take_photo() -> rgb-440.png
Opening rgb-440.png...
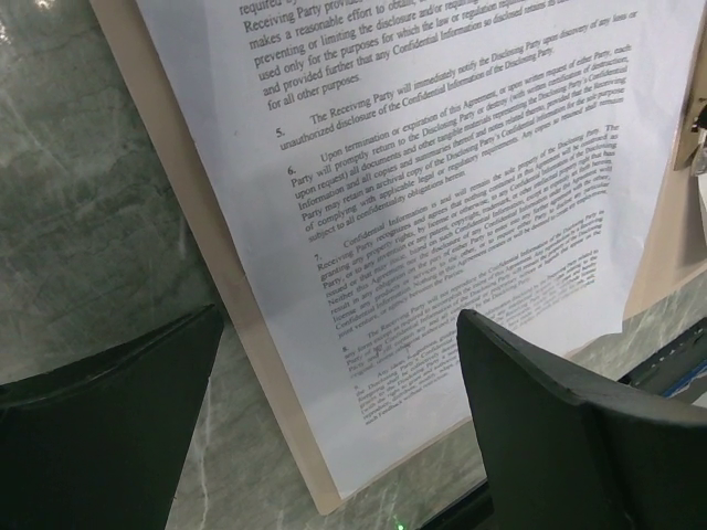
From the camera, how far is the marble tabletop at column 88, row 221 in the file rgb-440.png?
0.123 m

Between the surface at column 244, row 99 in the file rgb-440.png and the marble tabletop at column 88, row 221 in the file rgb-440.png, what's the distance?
0.057 m

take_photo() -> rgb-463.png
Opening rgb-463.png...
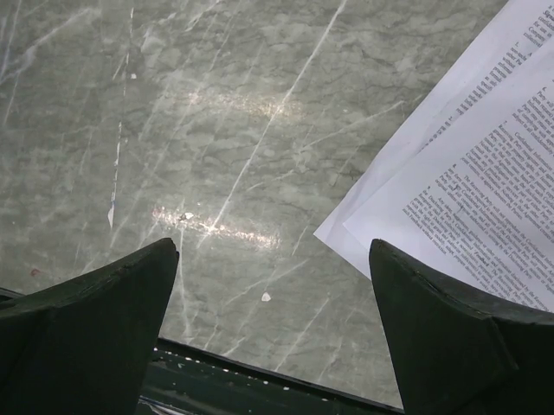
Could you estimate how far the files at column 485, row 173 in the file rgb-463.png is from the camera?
0.266 m

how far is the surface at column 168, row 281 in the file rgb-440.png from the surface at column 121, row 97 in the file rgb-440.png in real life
0.057 m

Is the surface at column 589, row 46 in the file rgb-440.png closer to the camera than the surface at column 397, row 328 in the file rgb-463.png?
no

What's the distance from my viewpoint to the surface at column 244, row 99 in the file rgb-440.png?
0.129 m

